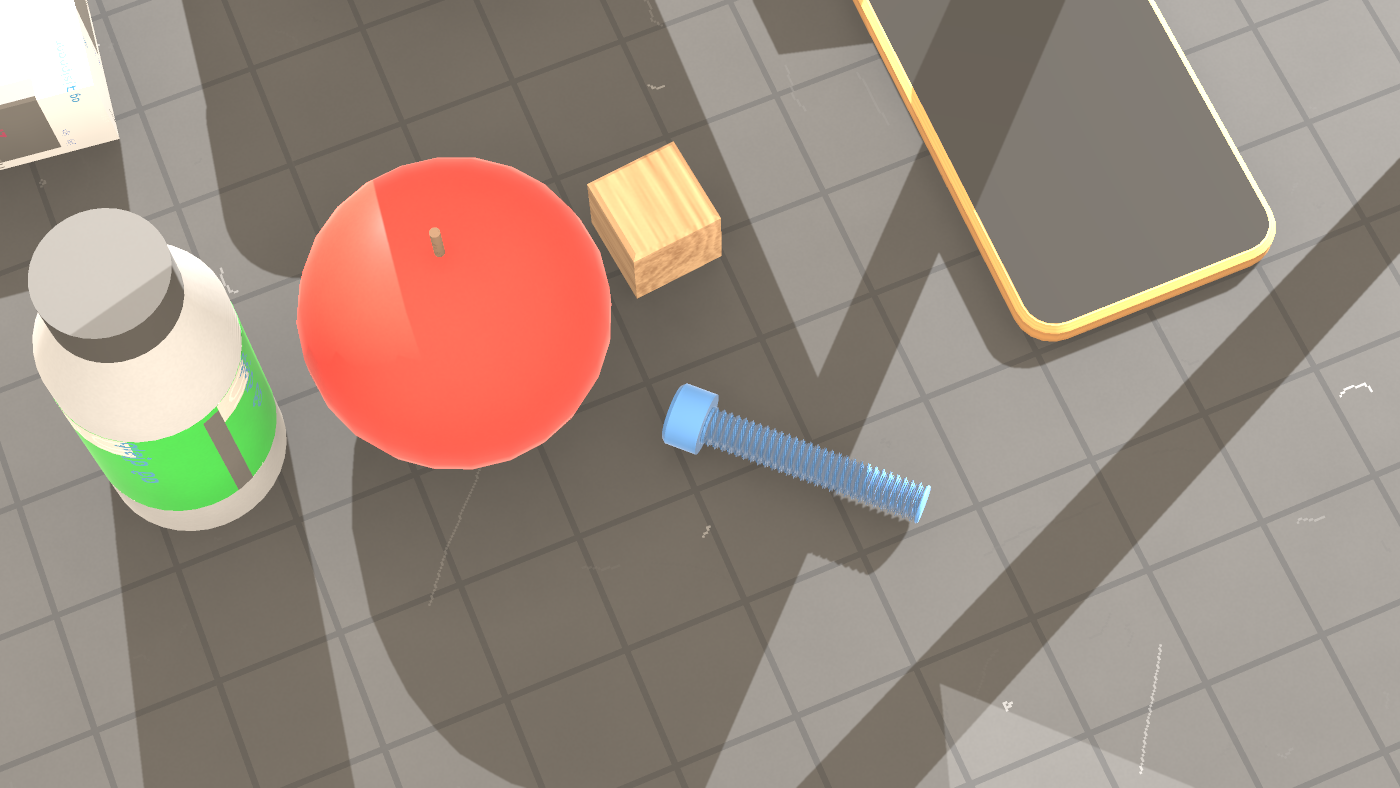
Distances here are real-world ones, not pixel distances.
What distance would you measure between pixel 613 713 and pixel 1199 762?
5.40 inches

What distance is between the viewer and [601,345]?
58.9 centimetres

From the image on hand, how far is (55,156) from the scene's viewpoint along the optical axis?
0.652 metres

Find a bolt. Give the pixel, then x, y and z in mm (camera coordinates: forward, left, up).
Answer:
(784, 453), at (607, -20, -14)

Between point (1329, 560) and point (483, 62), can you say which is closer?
point (1329, 560)

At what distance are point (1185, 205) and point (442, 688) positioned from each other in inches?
8.64

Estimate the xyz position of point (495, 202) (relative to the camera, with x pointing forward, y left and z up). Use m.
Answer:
(0.574, 0.046, 0.043)

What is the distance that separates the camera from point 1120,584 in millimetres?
606

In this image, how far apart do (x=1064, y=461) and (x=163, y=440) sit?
0.216m

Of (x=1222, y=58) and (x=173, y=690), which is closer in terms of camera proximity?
(x=173, y=690)

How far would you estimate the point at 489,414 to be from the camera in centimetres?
57.1

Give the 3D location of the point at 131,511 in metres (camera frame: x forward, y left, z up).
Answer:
(0.616, 0.138, -0.029)

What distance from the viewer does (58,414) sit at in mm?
626

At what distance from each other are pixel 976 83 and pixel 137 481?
233mm

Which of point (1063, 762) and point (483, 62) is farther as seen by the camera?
point (483, 62)

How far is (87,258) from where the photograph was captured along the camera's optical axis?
20.81 inches

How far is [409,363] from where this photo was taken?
1.850ft

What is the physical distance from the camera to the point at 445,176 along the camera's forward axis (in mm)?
579
